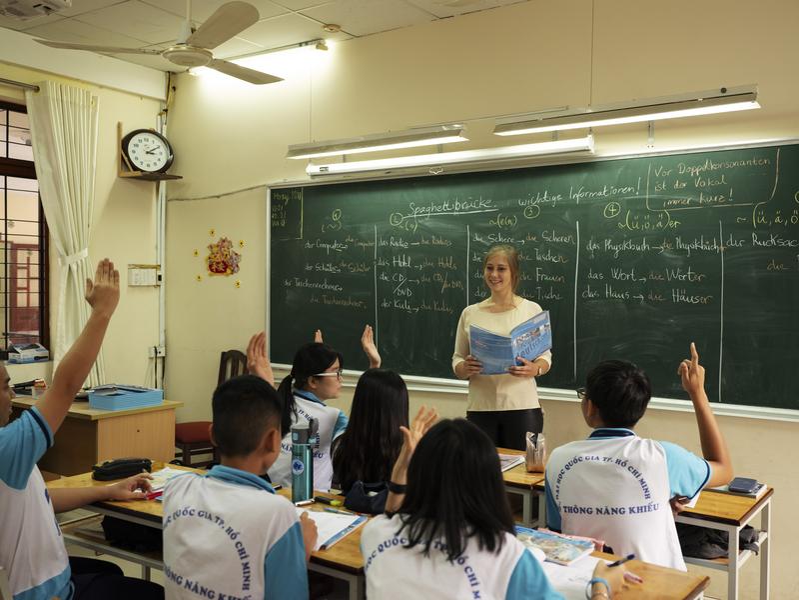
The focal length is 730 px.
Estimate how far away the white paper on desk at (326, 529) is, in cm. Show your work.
Edge pixels: (296, 511), (366, 518)
Actual size: about 22.5 cm
Size in pixels = sqrt((366 - 296)^2 + (518 - 511)^2) = 70 px
Depth = focal length * actual size / size in pixels = 730 * 22.5 / 70 = 234.6 cm
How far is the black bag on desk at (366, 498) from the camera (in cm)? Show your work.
Edge pixels: (344, 498), (387, 498)
Actual size: about 14.3 cm
Size in pixels = 387 - 344 = 43 px
Depth = focal length * actual size / size in pixels = 730 * 14.3 / 43 = 242.8 cm
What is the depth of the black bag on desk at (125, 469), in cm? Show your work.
Edge pixels: (92, 474), (152, 462)
Actual size: about 24.4 cm
Size in pixels = sqrt((152 - 92)^2 + (474 - 462)^2) = 61 px
Depth = focal length * actual size / size in pixels = 730 * 24.4 / 61 = 292.0 cm
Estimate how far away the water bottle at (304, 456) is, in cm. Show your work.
Edge pixels: (309, 418), (309, 503)
Actual size: about 29.6 cm
Size in pixels = 503 - 418 = 85 px
Depth = focal length * actual size / size in pixels = 730 * 29.6 / 85 = 254.2 cm
